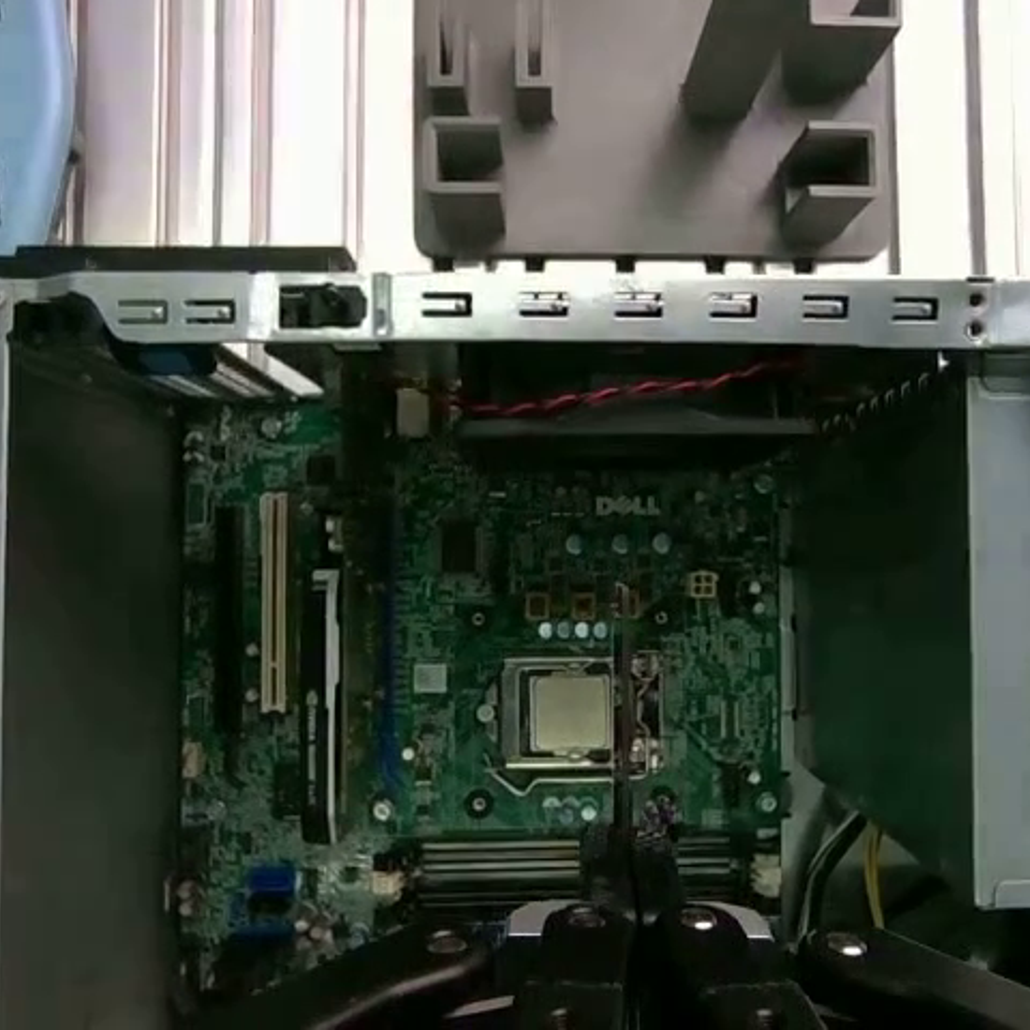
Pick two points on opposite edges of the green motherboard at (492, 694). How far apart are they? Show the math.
Physical size ≈ 24.3 cm
Endpoints: (183, 694), (780, 694)
Size in the image = 780 - 183 = 597 px
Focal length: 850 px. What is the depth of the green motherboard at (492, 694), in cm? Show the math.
Depth = focal length × physical size / size in the image = 850 × 24.3 / 597 = 34.6 cm
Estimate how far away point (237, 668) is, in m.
0.336
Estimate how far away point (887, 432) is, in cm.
26.5
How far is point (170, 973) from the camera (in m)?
0.324
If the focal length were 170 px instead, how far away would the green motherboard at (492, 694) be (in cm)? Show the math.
Depth = focal length × physical size / size in the image = 170 × 24.3 / 597 = 6.9 cm
